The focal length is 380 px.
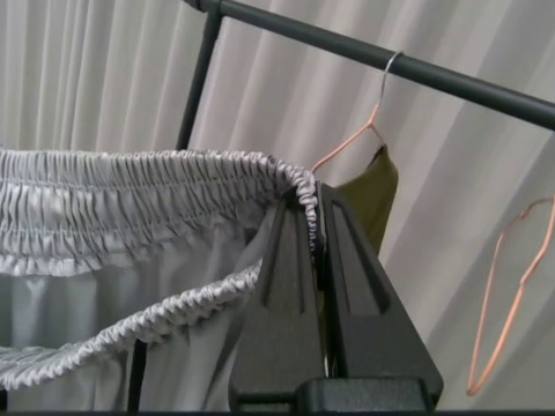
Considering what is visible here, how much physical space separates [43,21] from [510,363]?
91.12 inches

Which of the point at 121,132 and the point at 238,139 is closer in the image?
the point at 238,139

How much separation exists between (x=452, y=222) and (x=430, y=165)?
0.558 feet

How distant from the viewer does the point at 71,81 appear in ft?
5.690

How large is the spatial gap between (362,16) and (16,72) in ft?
6.065

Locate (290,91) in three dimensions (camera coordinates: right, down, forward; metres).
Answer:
(0.045, -0.391, 1.266)

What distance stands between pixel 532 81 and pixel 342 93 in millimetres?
488

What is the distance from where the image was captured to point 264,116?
131.0 cm

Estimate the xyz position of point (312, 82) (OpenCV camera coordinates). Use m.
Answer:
(0.113, -0.401, 1.200)

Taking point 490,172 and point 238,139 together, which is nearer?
point 490,172

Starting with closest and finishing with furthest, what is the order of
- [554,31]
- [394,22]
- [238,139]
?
1. [554,31]
2. [394,22]
3. [238,139]

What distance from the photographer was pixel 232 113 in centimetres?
137.7

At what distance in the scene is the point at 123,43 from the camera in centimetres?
159.8

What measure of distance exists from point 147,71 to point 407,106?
1061 millimetres

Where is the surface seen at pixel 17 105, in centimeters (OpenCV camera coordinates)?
(-140.9, -55.6, 202.2)

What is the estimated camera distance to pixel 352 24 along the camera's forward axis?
1.093m

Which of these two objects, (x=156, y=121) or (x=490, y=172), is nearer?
(x=490, y=172)

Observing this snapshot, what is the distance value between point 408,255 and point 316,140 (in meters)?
0.457

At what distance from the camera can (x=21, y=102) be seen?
199.1cm

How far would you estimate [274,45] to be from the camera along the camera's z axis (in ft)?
4.029

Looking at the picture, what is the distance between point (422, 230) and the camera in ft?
3.515

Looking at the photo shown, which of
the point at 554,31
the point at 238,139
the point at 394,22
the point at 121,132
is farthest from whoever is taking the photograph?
the point at 121,132

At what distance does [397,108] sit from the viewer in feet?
3.490
